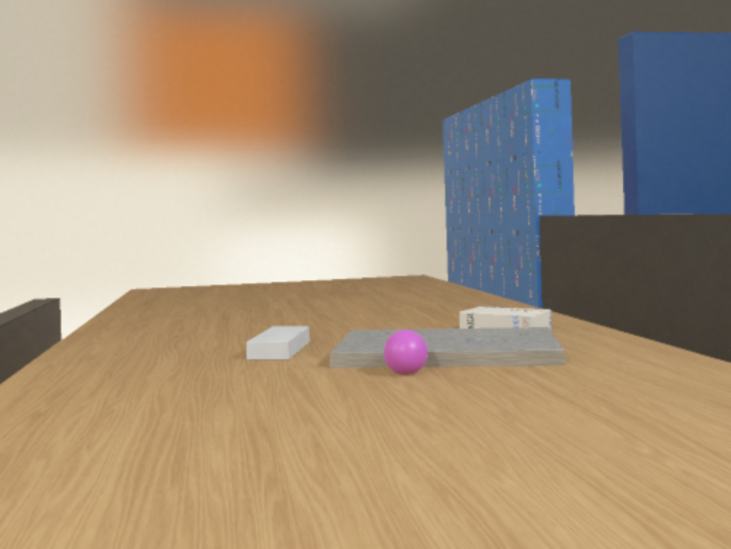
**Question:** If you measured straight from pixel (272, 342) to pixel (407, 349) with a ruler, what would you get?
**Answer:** ~174 millimetres

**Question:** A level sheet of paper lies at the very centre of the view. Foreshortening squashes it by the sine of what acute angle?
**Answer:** ~5 degrees

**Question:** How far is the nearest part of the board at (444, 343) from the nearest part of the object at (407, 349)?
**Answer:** ~13 millimetres

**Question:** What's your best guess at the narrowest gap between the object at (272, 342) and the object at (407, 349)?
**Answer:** ~127 millimetres

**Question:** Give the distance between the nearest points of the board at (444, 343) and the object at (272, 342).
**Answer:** ~50 millimetres

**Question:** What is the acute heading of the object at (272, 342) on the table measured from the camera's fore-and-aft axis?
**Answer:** ~8 degrees

